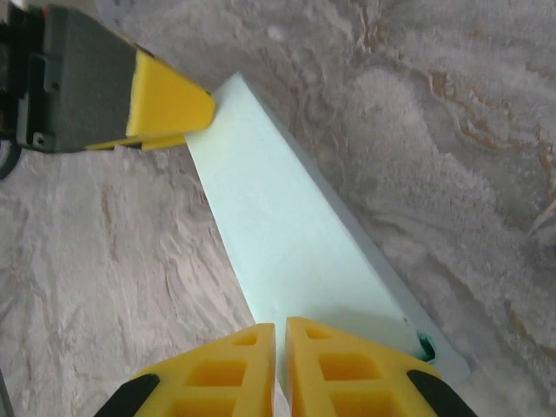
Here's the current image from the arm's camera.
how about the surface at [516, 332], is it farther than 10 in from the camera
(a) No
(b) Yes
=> a
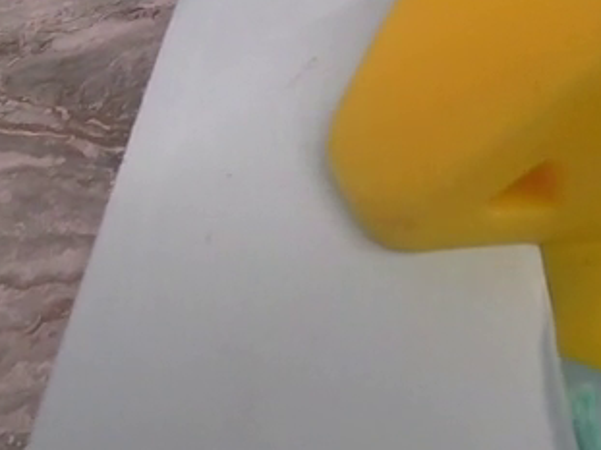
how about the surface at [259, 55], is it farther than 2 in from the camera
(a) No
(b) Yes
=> b
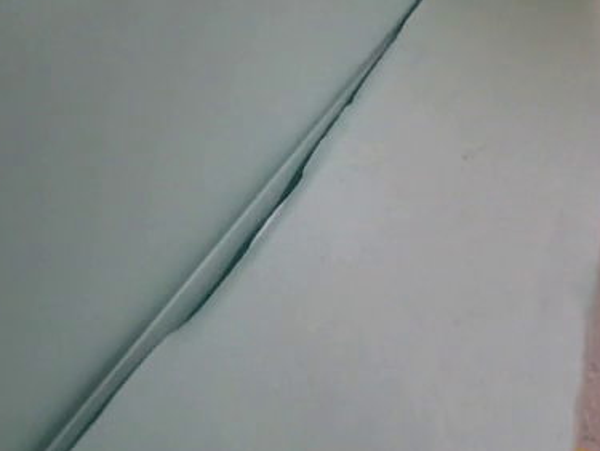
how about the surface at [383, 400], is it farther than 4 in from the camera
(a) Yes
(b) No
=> b
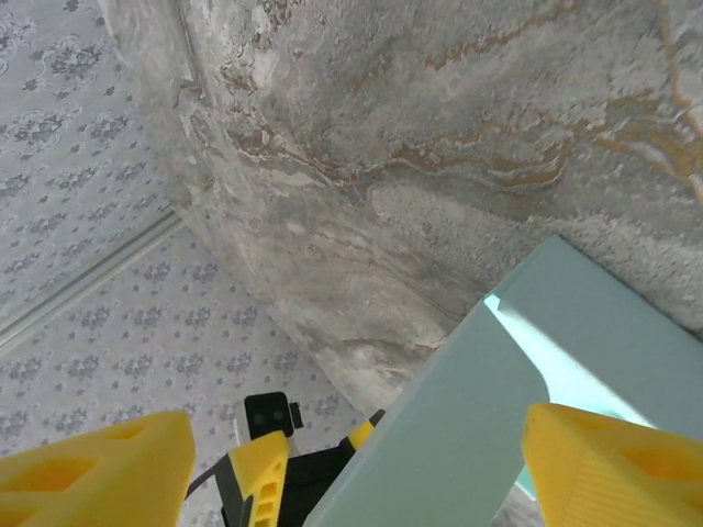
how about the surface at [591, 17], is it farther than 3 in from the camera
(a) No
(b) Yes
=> b
